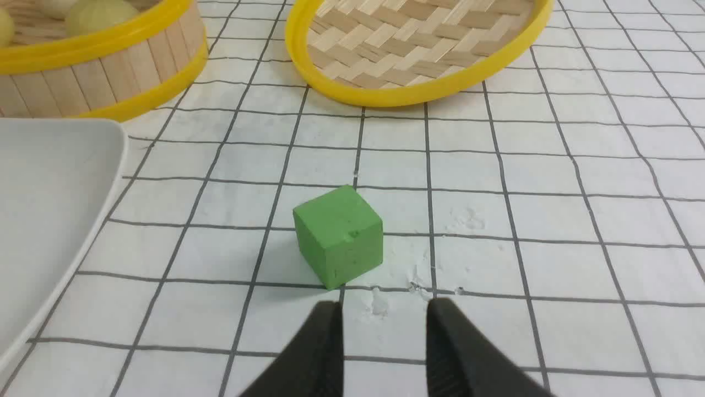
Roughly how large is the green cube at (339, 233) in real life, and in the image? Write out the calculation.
True size ≈ 4.5 cm
Opposite edges: (319, 195), (361, 274)
Size in pixels = sqrt((361 - 319)^2 + (274 - 195)^2) = 89 px
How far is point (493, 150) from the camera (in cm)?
32.2
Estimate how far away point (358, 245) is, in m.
0.235
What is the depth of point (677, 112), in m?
0.347
